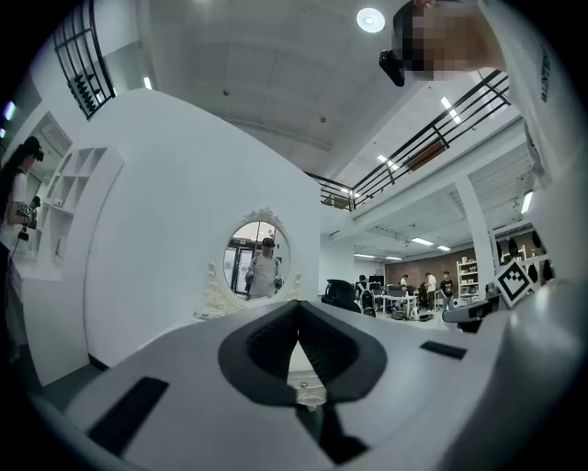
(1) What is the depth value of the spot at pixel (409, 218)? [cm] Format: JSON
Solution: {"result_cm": 277.8}
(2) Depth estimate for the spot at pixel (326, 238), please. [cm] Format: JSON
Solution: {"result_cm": 442.0}
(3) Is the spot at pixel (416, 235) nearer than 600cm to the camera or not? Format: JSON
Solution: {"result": true}
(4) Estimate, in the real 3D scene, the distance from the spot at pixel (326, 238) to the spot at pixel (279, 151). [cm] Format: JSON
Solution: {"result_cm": 375.8}
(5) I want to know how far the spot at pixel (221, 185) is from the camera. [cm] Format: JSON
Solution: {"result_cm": 95.8}
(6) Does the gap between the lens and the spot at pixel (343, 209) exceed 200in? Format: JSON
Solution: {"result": false}
